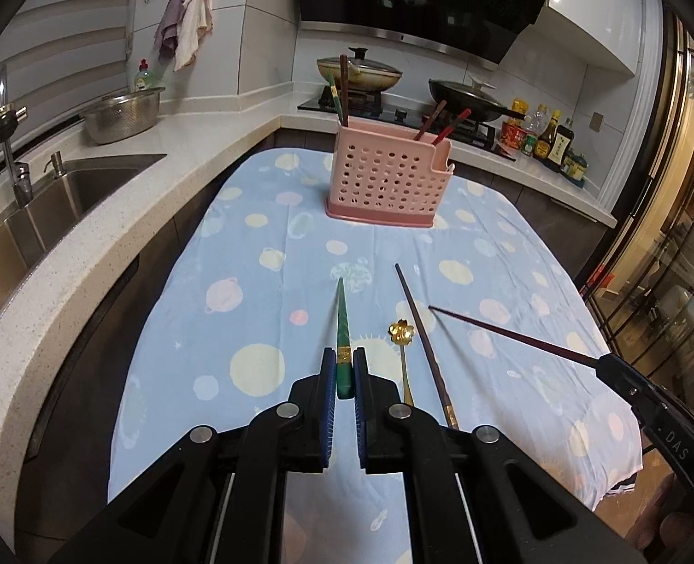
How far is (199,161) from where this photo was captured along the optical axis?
0.399m

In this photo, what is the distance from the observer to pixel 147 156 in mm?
411

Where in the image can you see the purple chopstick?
(514,335)

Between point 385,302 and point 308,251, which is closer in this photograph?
point 385,302

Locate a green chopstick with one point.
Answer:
(342,318)

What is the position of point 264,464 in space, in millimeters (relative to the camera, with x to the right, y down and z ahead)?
(-19, 41, 53)

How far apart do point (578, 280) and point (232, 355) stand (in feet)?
4.540

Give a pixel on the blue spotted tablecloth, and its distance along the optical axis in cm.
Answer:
(261,268), 32.6 cm

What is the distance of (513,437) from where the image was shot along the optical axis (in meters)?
0.218

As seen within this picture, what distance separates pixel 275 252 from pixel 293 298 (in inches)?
3.14

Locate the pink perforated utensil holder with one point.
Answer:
[384, 180]

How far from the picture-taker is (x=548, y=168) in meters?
0.947

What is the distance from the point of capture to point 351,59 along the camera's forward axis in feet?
2.525

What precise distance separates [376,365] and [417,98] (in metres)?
1.282

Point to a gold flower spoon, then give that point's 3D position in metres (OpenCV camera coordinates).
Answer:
[400,333], at (0.056, 0.054, 0.289)

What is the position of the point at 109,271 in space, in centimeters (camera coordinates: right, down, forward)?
(-26.3, -1.1, 23.3)

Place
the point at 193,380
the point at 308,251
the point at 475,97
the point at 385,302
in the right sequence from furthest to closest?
the point at 475,97
the point at 308,251
the point at 385,302
the point at 193,380

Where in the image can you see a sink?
(67, 195)

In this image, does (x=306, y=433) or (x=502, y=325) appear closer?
(x=306, y=433)

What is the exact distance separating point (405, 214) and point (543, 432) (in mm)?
370

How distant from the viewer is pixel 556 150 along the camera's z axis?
882 mm

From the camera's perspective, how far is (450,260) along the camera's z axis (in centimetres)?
40.7

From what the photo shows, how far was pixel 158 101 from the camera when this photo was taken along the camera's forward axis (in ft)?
1.770
